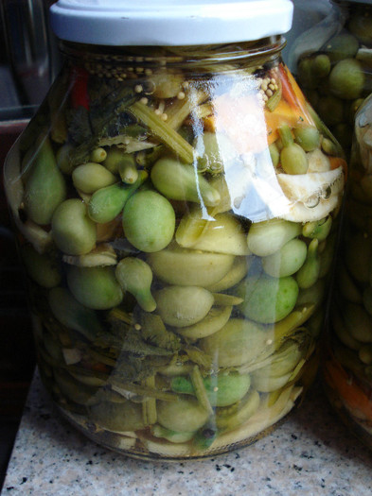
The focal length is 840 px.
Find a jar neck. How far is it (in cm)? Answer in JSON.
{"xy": [173, 55], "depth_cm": 37.5}
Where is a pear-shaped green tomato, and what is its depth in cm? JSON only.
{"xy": [44, 185], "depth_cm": 39.7}
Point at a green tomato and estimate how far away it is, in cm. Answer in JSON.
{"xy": [149, 221], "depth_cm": 37.2}
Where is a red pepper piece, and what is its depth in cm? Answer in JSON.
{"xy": [79, 88], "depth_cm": 40.0}
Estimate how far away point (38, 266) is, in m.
0.417
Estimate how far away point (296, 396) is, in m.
0.470
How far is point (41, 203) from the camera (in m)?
0.396
